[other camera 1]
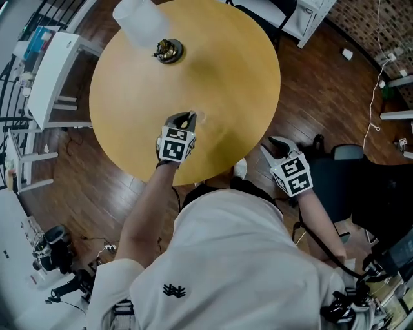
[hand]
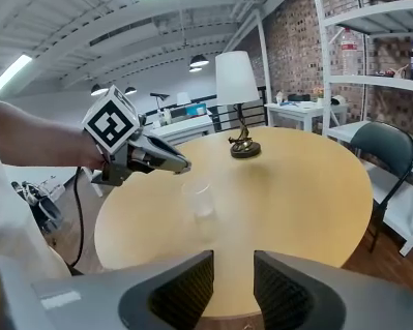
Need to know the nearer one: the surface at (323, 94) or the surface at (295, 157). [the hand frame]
surface at (295, 157)

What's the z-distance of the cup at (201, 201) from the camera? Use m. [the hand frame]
0.344

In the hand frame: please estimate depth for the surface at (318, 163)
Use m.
0.431

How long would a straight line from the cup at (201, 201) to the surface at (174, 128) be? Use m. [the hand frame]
1.444

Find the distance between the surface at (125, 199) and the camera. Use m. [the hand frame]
0.557

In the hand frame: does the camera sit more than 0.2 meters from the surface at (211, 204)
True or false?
True

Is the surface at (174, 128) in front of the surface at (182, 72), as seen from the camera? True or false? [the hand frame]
True

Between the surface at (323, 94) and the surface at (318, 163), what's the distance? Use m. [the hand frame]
1.214

